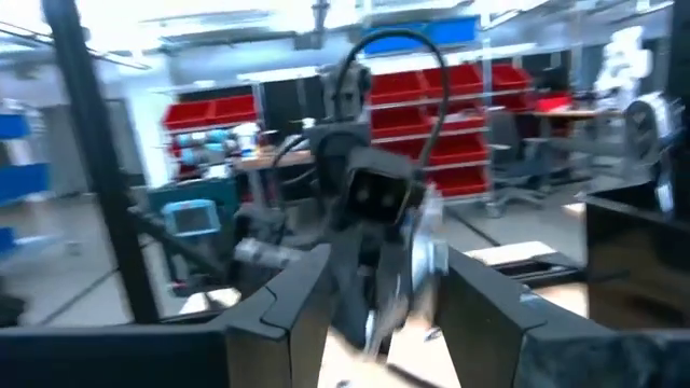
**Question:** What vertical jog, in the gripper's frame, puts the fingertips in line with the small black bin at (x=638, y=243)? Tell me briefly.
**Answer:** You'd move 4 cm down.

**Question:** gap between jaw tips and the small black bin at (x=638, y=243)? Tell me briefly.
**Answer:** Looks like 19 cm.

